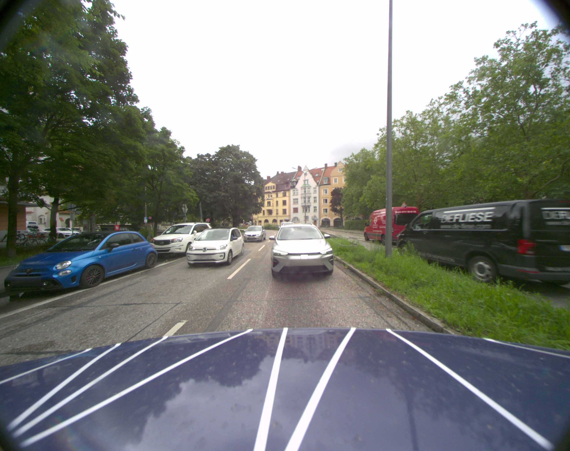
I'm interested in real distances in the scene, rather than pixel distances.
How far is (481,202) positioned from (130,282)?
202 ft

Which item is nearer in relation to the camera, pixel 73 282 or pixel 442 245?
pixel 73 282

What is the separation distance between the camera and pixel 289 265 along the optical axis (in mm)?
4921

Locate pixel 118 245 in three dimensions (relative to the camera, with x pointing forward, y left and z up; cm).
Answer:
(676, 567, -61)

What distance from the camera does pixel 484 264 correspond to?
4596mm

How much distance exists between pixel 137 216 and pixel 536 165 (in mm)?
50553

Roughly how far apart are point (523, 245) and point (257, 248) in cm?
1220

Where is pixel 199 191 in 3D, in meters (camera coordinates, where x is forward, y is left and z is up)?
(30.34, 13.13, 5.52)

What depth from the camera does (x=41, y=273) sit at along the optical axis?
4637 millimetres

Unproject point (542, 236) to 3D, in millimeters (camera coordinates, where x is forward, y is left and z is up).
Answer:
(3643, -4669, -156)

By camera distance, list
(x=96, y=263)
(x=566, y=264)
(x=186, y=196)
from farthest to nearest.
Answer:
(x=186, y=196)
(x=96, y=263)
(x=566, y=264)

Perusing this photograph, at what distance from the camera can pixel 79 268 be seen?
16.5 feet

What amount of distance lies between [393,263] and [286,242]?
362 cm

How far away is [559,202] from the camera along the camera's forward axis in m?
37.6

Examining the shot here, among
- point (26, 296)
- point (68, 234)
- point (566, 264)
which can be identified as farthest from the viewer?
point (68, 234)

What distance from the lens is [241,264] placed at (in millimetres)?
8581

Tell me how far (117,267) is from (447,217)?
32.8ft

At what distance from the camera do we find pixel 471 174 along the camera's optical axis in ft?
55.2

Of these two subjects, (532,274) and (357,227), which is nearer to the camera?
(532,274)

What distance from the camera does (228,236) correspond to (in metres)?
8.31

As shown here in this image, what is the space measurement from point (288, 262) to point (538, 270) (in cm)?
482

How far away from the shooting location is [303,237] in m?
7.30

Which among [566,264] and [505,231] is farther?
[505,231]
